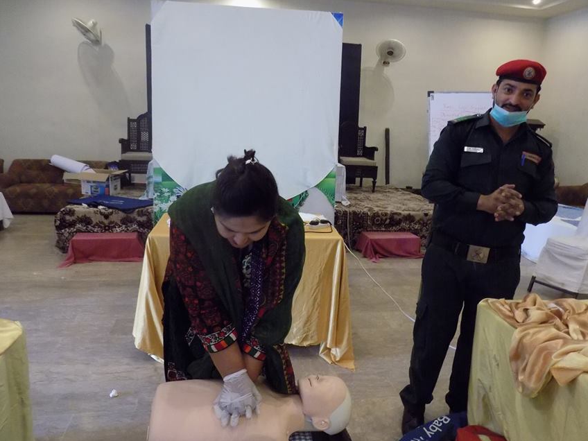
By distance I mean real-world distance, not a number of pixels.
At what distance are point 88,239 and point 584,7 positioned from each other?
21.6 ft

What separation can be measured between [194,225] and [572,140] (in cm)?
639

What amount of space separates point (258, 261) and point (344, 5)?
5.57 metres

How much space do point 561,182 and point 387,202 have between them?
10.3 ft

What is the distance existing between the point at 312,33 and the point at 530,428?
2303 millimetres

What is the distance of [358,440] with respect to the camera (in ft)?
5.36

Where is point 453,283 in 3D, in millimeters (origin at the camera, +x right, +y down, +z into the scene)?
(568, 226, 1487)

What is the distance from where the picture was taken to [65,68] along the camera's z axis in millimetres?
5400

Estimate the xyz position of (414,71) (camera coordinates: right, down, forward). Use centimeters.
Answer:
(173, -213, 594)

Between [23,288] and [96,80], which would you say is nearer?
[23,288]

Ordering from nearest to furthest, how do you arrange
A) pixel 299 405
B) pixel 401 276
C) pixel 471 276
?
1. pixel 299 405
2. pixel 471 276
3. pixel 401 276

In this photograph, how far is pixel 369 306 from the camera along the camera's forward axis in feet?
9.41

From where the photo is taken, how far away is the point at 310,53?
102 inches

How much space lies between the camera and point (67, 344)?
224 centimetres

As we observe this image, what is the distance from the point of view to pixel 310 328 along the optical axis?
222cm

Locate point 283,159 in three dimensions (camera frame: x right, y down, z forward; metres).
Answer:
(-0.06, -0.39, 2.65)

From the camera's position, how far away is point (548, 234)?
11.7 feet

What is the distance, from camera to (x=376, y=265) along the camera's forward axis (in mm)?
3706

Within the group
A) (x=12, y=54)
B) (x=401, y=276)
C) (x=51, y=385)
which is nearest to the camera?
(x=51, y=385)

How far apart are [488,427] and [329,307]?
966mm

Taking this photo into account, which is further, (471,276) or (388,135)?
(388,135)

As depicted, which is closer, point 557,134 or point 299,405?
point 299,405

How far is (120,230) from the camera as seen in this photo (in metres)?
3.69
